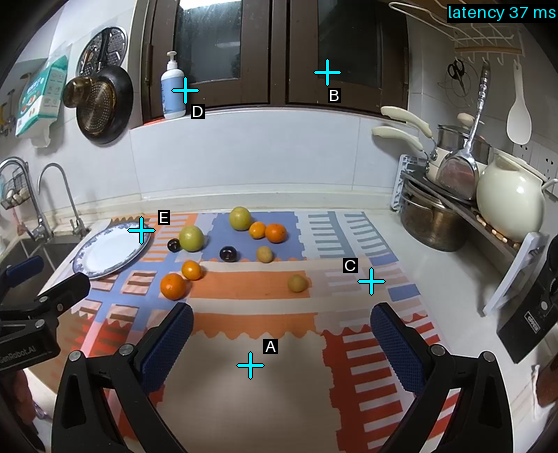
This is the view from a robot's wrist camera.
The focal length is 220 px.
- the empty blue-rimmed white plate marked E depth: 433 mm.
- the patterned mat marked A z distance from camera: 212 mm.
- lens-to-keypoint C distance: 327 mm.
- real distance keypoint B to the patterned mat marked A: 631 mm.
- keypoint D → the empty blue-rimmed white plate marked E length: 380 mm.
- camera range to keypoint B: 422 mm.
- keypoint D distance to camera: 423 mm.
